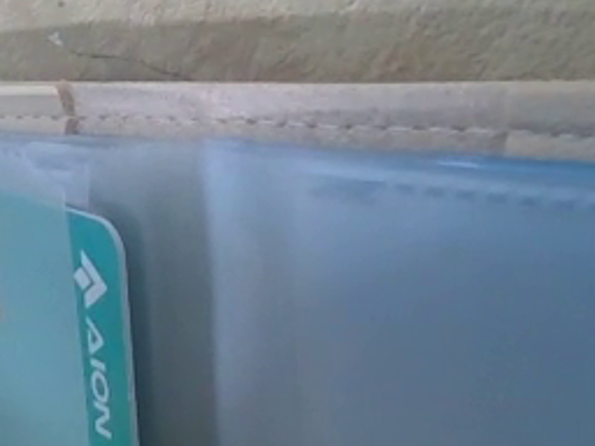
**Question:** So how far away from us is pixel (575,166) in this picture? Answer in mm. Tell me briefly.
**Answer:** About 65 mm.

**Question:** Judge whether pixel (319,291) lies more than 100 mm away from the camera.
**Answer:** No.

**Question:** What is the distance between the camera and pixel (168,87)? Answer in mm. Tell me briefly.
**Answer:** Around 89 mm.

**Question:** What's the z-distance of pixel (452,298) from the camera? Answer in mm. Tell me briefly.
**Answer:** Approximately 70 mm.

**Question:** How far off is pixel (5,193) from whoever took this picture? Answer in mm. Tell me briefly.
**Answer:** 93 mm or so.

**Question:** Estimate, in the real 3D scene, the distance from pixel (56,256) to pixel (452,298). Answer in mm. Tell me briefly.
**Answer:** Roughly 40 mm.

